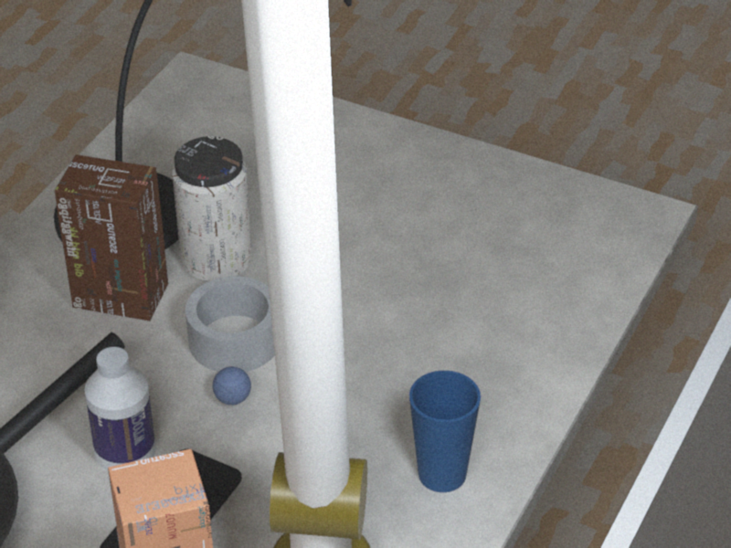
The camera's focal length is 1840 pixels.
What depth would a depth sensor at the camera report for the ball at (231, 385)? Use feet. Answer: Roughly 6.1ft
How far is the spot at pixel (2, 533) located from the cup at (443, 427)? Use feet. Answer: Roughly 1.4ft
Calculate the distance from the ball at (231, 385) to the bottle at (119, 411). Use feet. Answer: Roughly 0.5ft
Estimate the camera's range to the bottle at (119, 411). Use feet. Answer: Roughly 5.8ft
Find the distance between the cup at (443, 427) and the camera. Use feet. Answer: Roughly 5.7ft
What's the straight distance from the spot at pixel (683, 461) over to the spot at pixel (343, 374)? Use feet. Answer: Roughly 1.1ft
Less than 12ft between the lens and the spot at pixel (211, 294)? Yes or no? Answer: Yes
